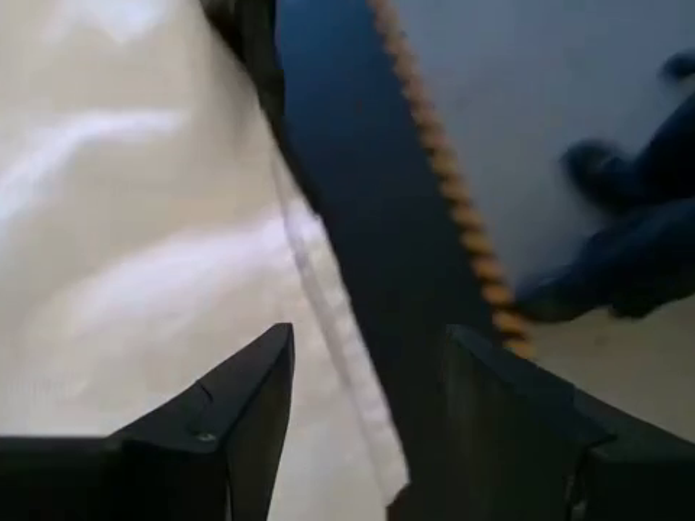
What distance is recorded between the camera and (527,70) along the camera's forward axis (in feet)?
4.006

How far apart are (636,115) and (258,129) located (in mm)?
1318

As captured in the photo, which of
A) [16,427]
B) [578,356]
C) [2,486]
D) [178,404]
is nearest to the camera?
[2,486]

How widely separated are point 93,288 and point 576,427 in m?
0.168

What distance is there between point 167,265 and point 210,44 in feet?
0.328

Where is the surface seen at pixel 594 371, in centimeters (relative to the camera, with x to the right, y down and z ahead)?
(54.3, 24.6, 107.4)

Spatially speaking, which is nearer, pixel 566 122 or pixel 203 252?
pixel 203 252

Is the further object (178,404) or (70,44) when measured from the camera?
(70,44)

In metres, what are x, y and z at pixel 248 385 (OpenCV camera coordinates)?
(-0.016, 0.020, 0.072)

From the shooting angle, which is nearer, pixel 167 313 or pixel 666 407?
pixel 167 313

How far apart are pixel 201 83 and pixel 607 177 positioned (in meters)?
1.068

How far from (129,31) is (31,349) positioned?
0.140m

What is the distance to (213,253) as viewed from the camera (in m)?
0.183

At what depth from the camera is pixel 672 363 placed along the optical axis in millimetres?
1109

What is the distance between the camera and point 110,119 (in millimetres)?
187

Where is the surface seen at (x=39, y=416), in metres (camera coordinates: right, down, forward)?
(-0.112, 0.057, 0.160)

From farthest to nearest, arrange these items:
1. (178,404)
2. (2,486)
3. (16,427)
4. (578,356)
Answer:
(578,356)
(16,427)
(178,404)
(2,486)

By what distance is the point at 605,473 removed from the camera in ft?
0.175

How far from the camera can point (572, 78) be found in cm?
123.4

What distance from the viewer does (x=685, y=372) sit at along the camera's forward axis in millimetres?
1110

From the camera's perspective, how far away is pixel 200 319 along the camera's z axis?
0.176m

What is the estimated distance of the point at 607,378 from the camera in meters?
1.076

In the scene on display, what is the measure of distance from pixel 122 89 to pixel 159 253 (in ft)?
0.248
